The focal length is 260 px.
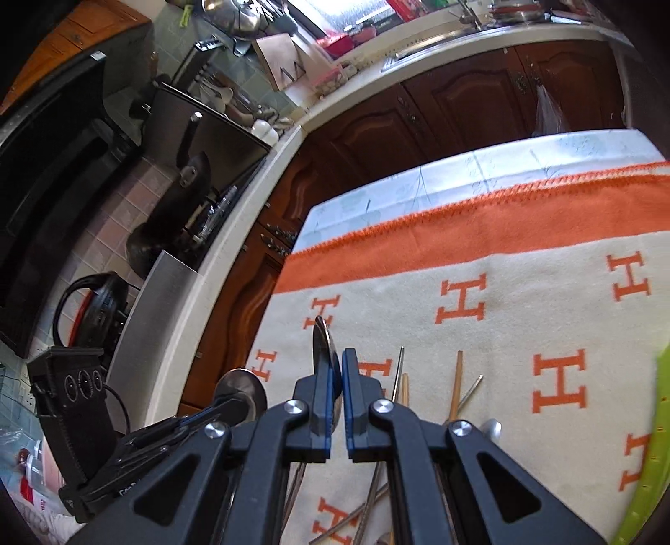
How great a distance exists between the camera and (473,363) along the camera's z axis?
0.179 meters

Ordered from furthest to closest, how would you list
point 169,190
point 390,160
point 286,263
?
point 390,160
point 169,190
point 286,263

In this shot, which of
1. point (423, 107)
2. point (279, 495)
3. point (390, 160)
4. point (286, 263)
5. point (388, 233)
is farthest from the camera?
point (390, 160)

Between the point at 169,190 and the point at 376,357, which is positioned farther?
the point at 169,190

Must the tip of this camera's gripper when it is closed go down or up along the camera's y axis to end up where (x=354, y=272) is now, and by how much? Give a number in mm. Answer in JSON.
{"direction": "up", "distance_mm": 57}

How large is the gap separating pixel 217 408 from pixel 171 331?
0.333m

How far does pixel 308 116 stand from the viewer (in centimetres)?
72.5

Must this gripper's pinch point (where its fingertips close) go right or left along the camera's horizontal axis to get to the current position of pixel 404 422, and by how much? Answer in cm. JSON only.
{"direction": "right", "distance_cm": 2.0}

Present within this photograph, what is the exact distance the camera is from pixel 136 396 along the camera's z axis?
318 millimetres

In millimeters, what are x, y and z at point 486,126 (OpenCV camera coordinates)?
(444, -480, 548)

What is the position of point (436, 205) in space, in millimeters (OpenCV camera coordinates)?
(128, -107, 299)

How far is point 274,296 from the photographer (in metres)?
0.419

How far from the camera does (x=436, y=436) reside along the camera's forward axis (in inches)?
2.65

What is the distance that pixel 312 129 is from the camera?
70.5 cm

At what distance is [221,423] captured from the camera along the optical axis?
0.068m

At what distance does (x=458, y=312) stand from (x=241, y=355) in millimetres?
416

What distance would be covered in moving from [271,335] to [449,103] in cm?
74.0

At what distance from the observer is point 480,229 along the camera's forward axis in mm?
233

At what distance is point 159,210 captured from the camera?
510 millimetres

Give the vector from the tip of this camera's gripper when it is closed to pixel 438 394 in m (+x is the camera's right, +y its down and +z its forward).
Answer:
(0.082, 0.049, 0.054)

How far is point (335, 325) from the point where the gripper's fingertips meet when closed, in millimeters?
168

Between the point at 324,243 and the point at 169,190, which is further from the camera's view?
the point at 169,190

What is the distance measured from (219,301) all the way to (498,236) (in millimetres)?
455

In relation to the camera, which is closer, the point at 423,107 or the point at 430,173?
the point at 430,173

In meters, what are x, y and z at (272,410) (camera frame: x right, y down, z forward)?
(-0.021, 0.041, 0.077)

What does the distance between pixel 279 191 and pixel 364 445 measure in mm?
639

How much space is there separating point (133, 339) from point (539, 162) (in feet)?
2.193
